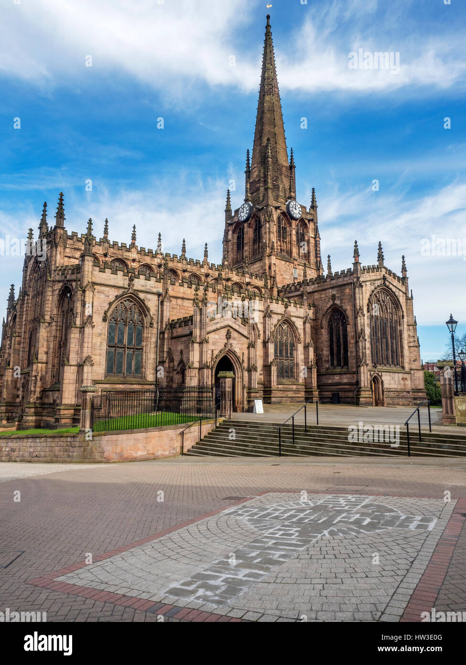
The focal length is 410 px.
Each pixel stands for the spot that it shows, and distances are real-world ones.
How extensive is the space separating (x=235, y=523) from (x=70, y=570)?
2.67 metres

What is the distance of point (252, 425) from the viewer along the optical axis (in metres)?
18.9

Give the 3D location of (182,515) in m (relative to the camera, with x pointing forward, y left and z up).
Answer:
(7.43, 0.92, -3.33)

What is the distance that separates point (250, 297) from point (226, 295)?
237cm

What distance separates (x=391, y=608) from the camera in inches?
148

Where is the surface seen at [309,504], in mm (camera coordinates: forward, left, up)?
(7625, -1430, -3223)

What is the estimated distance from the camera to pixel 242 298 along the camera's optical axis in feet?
103

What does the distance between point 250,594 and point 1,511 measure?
6202 millimetres

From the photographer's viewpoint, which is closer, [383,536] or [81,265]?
[383,536]

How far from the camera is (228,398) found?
71.5 feet

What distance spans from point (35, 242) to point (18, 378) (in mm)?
10903

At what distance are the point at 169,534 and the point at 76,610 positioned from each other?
2.44 meters

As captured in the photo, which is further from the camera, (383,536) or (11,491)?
(11,491)

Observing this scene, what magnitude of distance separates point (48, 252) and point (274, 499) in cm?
2701

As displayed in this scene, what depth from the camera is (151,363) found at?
2773 cm

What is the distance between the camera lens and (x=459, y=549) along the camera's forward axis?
5176 millimetres

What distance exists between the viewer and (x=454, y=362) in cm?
1981

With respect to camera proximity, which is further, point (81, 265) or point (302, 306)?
point (302, 306)

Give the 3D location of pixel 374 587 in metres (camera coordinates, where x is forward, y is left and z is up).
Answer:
(4.22, -1.47, -2.64)

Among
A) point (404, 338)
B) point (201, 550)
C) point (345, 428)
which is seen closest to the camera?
point (201, 550)

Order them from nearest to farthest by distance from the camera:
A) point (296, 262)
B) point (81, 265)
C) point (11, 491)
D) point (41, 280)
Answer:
point (11, 491) < point (81, 265) < point (41, 280) < point (296, 262)

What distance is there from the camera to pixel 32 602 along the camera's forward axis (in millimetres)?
4160

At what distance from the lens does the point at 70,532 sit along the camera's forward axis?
6574 millimetres
